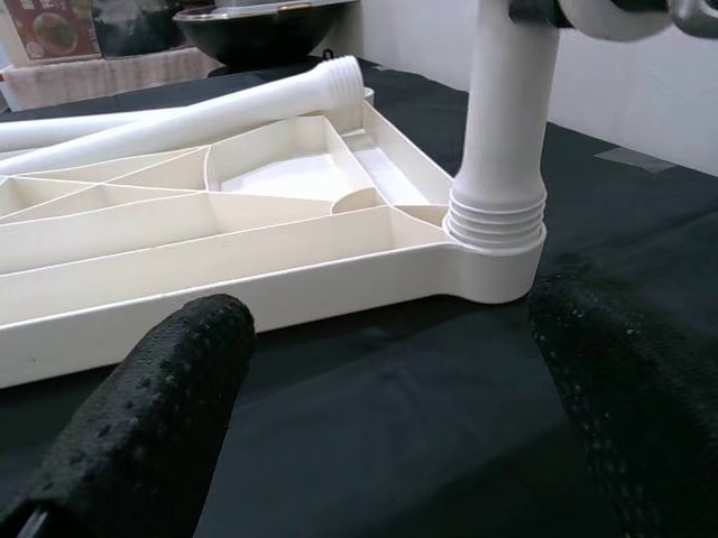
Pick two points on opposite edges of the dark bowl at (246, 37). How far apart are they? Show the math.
True size ≈ 25.1 cm
Edge pixels: (189, 39), (326, 35)
Size in pixels = √((326 - 189)² + (39 - 35)²) = 137 px
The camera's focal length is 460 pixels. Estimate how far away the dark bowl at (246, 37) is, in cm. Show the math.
Distance from the camera = focal length · true size / size in pixels = 460 · 25.1 / 137 = 84.3 cm
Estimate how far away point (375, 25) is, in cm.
81.7
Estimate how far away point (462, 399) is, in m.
0.198
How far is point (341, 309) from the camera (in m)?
0.245
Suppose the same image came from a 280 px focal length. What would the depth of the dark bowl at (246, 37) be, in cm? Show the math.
Distance from the camera = focal length · true size / size in pixels = 280 · 25.1 / 137 = 51.3 cm
